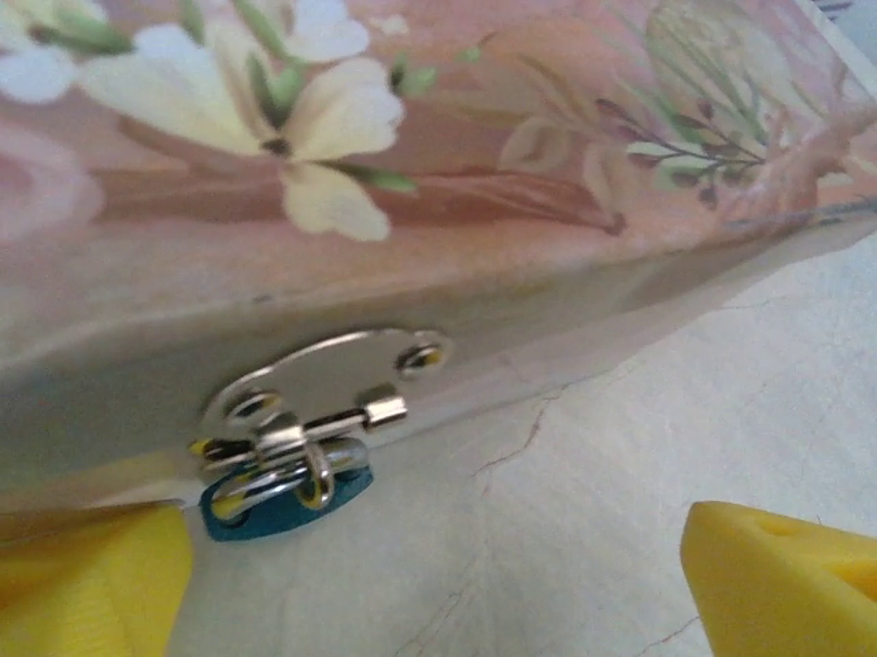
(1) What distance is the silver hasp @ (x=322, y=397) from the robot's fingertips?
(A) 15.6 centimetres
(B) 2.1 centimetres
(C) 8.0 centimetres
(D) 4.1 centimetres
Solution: D
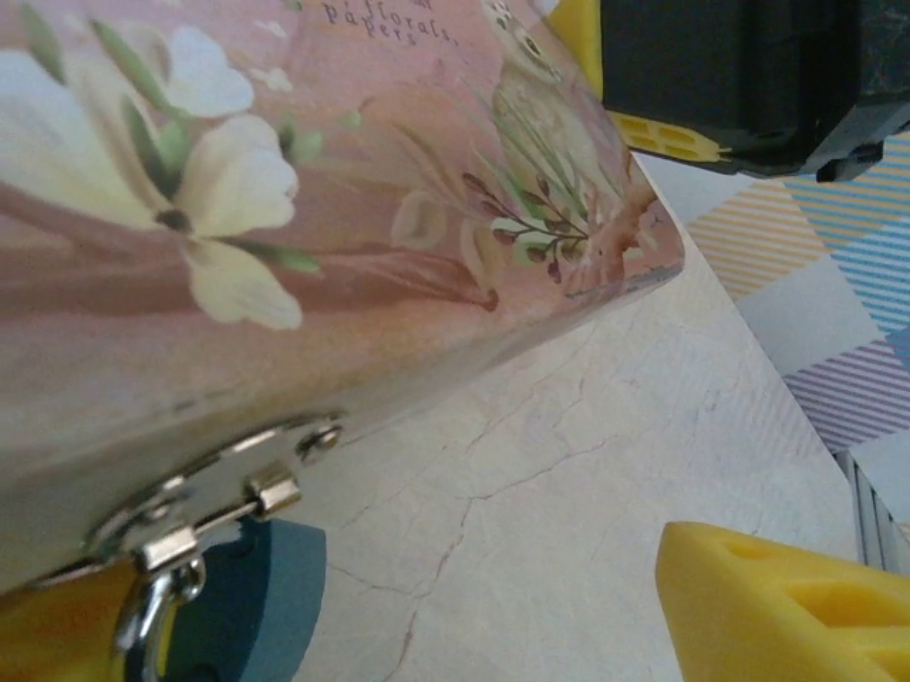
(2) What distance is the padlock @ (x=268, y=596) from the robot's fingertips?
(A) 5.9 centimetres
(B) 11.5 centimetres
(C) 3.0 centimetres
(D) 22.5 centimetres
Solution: C
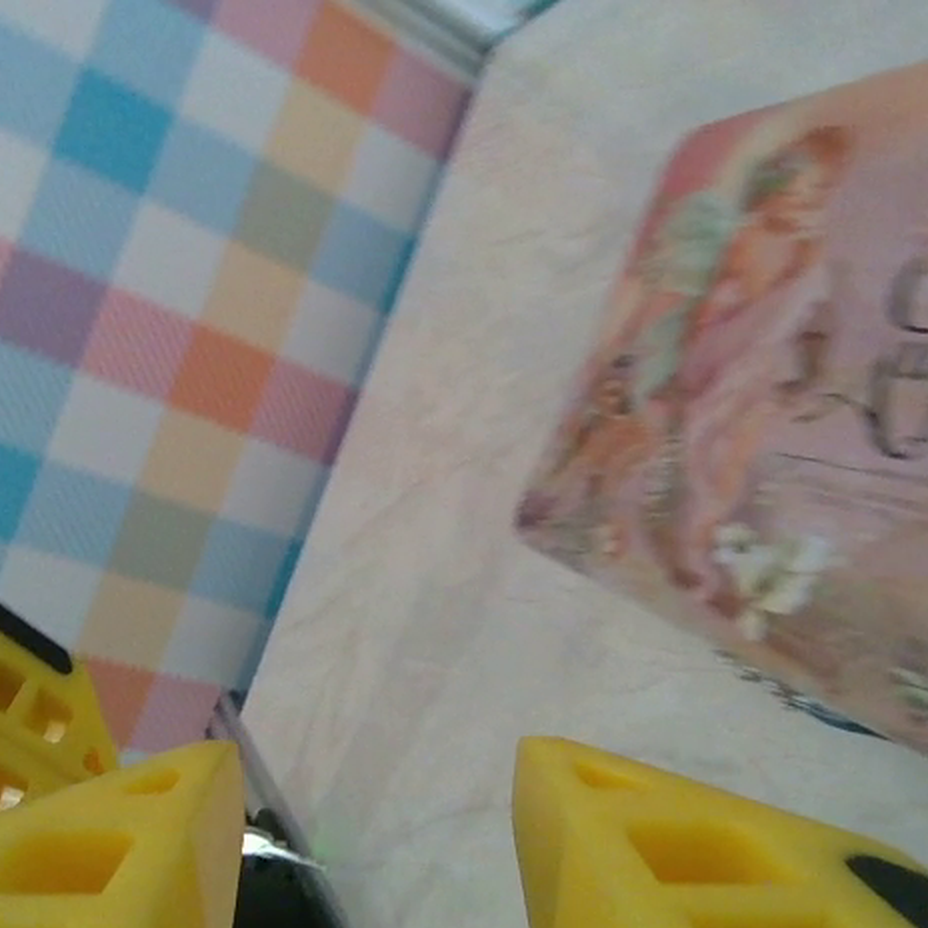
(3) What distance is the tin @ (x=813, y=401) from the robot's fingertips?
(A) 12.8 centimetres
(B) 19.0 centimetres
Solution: B
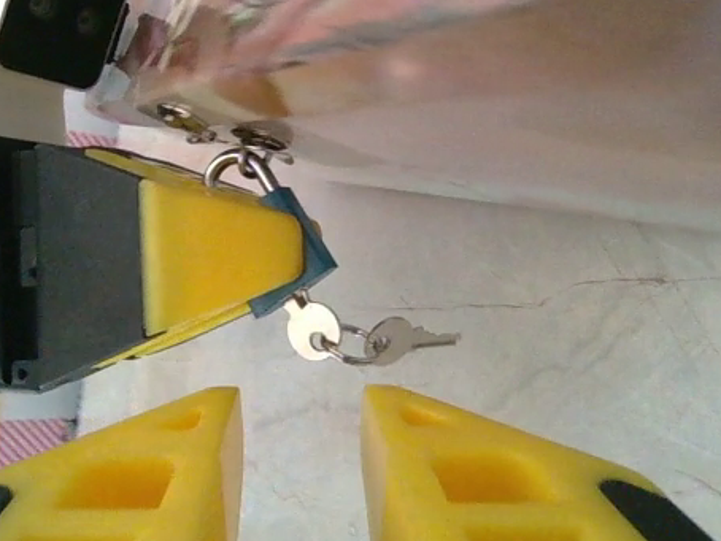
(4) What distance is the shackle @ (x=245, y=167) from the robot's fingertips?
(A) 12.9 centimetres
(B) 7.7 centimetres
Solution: B
